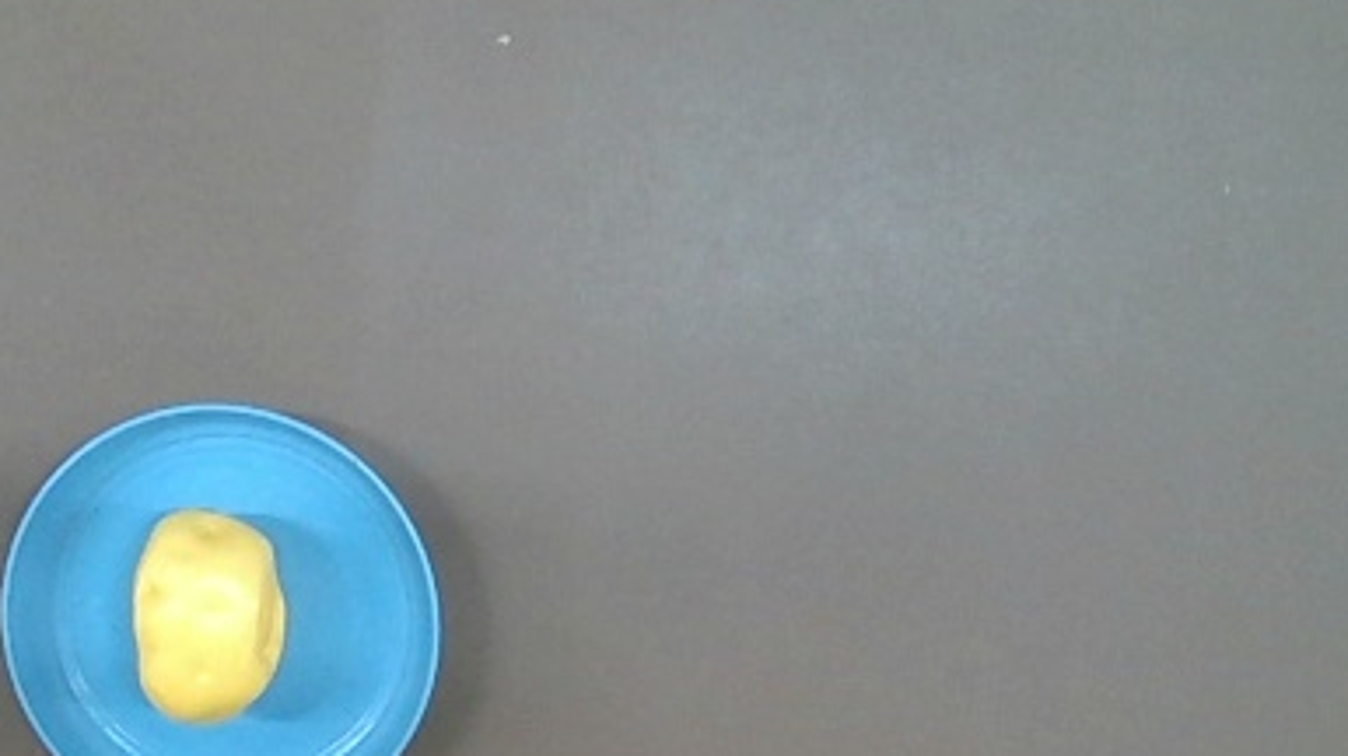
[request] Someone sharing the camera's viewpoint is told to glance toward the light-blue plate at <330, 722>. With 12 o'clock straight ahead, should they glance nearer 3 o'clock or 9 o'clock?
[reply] 9 o'clock
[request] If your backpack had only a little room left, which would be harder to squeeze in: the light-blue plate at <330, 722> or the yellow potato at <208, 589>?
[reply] the light-blue plate
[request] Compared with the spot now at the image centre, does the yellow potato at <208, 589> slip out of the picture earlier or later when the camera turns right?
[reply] earlier
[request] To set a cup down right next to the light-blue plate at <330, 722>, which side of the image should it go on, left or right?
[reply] left
